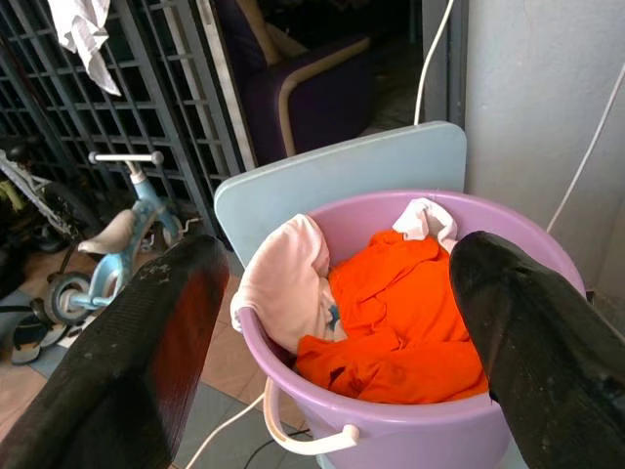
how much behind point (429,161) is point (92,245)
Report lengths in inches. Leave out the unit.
24.2
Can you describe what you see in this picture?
I see a purple bucket holding orange, pale pink and white cloth between two dark gripper fingers, with a light blue panel behind it and a small blue bike near a metal grille on the left.
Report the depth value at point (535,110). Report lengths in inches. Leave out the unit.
33.6
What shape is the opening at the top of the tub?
The opening is round.
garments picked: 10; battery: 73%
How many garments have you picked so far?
I have picked 10 garments so far.
